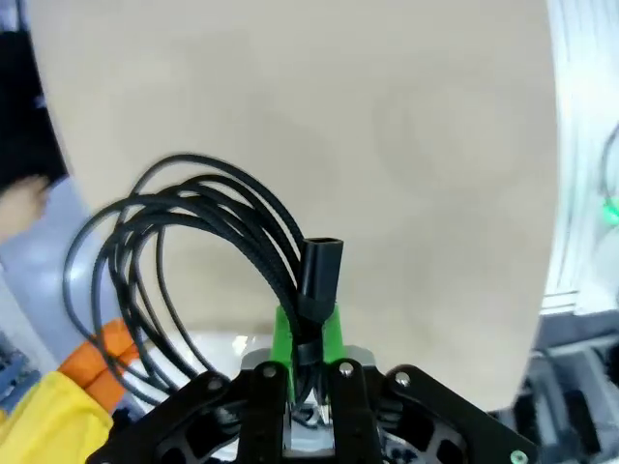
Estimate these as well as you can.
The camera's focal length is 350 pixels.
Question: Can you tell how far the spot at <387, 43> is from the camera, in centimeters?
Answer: ~27.6 centimeters.

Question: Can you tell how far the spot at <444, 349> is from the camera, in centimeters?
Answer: ~43.3 centimeters.

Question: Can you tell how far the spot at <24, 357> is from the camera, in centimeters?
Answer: ~219.2 centimeters.

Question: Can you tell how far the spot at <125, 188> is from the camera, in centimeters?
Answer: ~40.3 centimeters.

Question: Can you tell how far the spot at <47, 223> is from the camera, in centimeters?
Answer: ~169.6 centimeters.

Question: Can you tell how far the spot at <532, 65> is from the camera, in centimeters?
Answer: ~25.3 centimeters.

